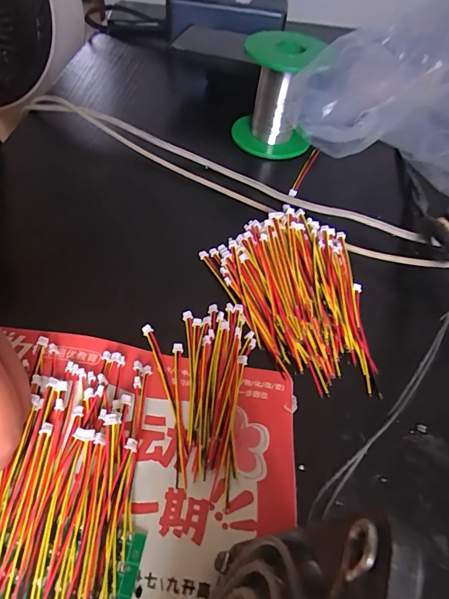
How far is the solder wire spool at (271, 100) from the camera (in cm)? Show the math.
Edge pixels: (289, 31), (267, 159)
Physical size ≈ 10.2 cm
Size in the image = √((289 - 267)² + (159 - 31)²) = 130 px
Focal length ≈ 380 px
Depth = focal length · physical size / size in the image = 380 · 10.2 / 130 = 29.8 cm
